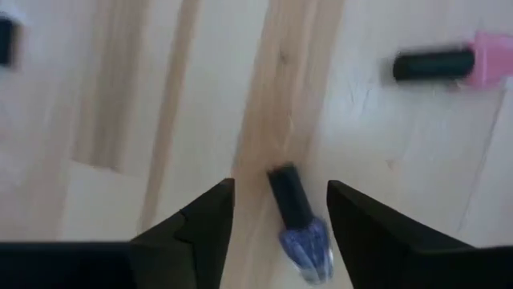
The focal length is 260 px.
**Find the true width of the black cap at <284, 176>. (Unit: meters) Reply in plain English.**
The black cap at <284, 176> has a width of 0.015 meters.

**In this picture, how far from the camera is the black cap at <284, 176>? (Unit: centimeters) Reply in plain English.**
The black cap at <284, 176> has a depth from the camera of 12.9 centimeters.

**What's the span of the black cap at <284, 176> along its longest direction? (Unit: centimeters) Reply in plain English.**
At full length, the black cap at <284, 176> measures close to 3.2 centimeters.

